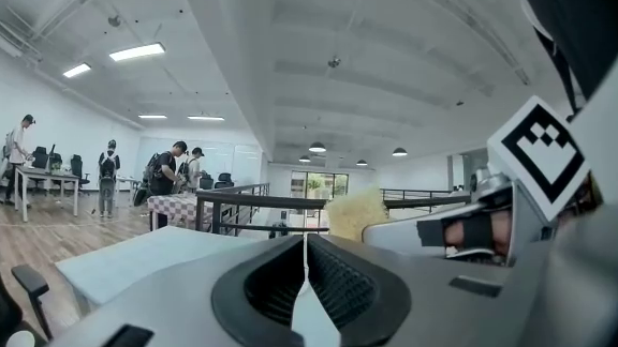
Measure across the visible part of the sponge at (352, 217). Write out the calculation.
True size ≈ 6.8 cm
Edge pixels: (328, 225), (386, 207)
Size in pixels = √((386 - 328)² + (225 - 207)²) = 61 px
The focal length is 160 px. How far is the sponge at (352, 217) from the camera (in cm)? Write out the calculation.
Distance from the camera = focal length × true size / size in pixels = 160 × 6.8 / 61 = 17.8 cm
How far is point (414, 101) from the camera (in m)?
4.194
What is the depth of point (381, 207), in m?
0.165
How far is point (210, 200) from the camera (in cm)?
111.9
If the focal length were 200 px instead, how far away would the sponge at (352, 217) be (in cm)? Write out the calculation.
Distance from the camera = focal length × true size / size in pixels = 200 × 6.8 / 61 = 22.3 cm
